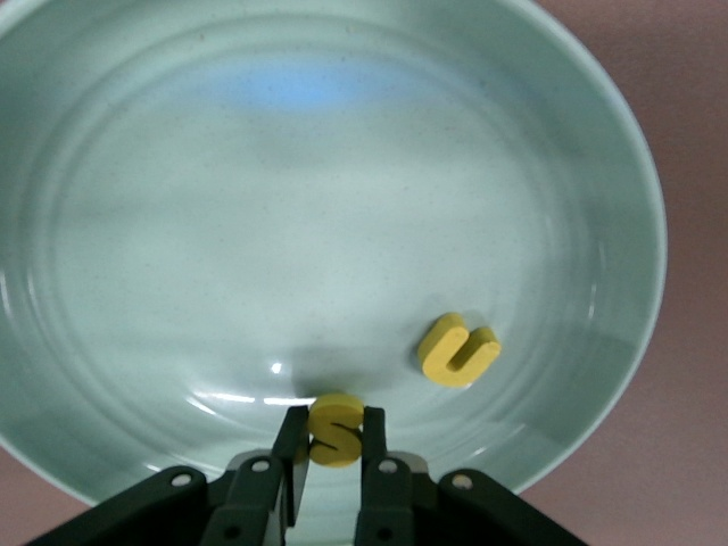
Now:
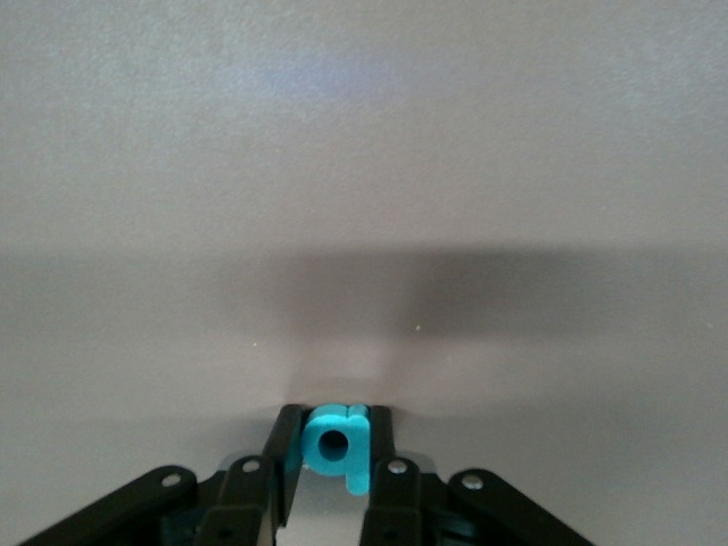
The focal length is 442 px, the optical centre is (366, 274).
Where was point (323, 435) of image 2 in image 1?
moved
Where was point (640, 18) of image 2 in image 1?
out of view
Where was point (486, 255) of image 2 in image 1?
out of view
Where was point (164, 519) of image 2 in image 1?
on the gripper
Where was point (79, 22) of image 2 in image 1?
out of view
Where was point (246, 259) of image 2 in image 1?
out of view
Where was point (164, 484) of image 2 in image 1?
on the gripper
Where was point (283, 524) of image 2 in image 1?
on the gripper
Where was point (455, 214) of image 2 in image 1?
out of view
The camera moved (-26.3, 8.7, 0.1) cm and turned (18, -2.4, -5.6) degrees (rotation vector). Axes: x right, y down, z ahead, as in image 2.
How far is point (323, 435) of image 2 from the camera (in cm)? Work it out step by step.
In image 1: it moved, so can't triangulate
Depth ~ 15.0 cm
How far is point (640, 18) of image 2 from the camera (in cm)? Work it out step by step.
In image 1: out of view, so can't triangulate
Depth ~ 13.0 cm
